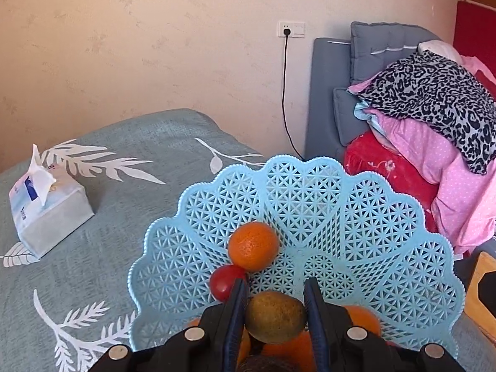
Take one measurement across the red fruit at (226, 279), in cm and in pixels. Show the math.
Physical size ≈ 2.8 cm
Opposite edges: (211, 293), (240, 267)
Apparent size = sqrt((240 - 211)^2 + (293 - 267)^2) = 39 px
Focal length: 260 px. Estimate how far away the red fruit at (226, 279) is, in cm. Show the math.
Depth = focal length * physical size / apparent size = 260 * 2.8 / 39 = 18.7 cm
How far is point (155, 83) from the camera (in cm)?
85.8
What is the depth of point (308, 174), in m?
0.220
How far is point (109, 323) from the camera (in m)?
0.161
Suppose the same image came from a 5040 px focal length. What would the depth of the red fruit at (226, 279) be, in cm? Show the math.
Depth = focal length * physical size / apparent size = 5040 * 2.8 / 39 = 361.8 cm
